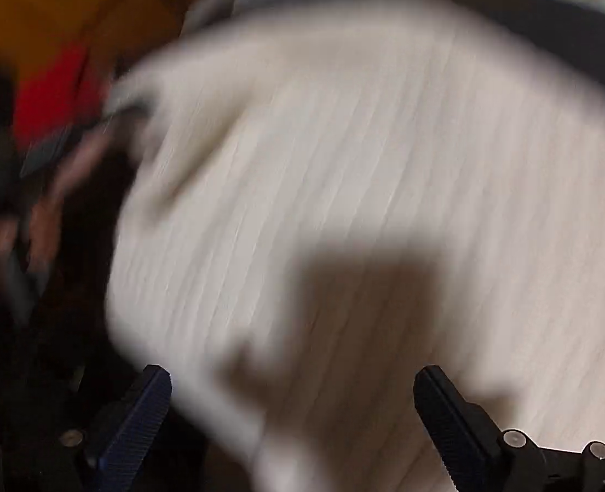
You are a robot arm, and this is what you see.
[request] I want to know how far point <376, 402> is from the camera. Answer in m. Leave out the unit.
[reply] 0.167
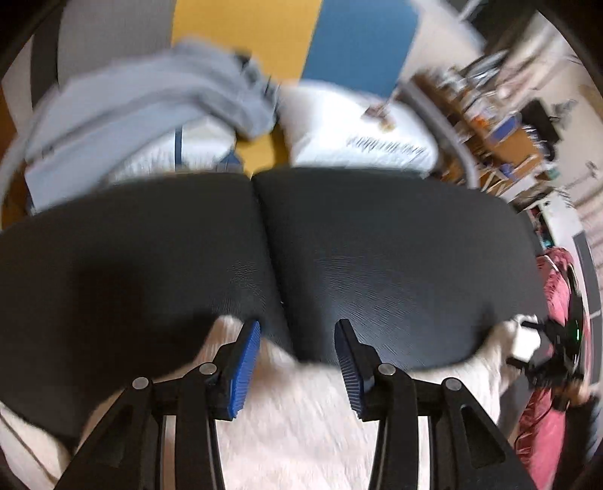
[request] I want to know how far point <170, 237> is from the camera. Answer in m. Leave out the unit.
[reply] 0.196
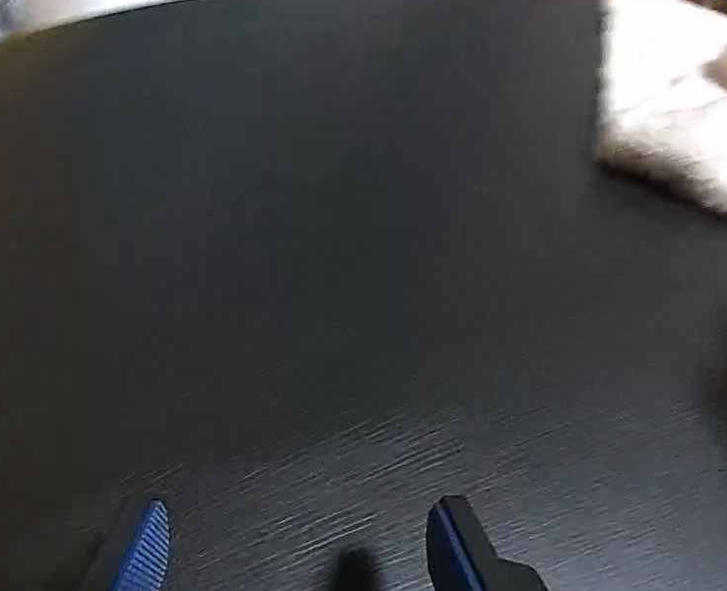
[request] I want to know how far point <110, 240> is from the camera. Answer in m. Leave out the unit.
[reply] 0.198
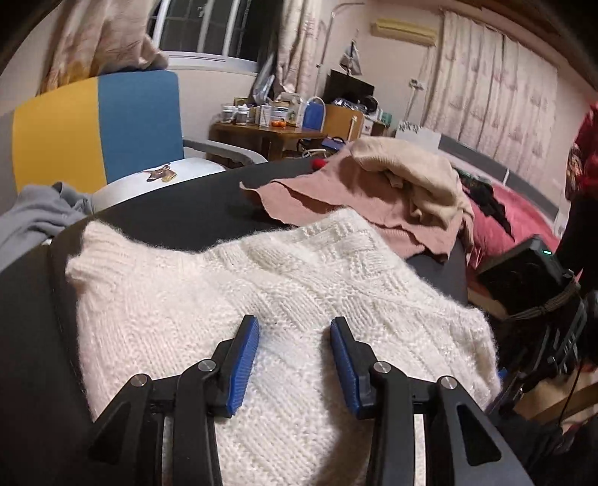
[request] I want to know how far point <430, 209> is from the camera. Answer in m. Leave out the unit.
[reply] 0.391
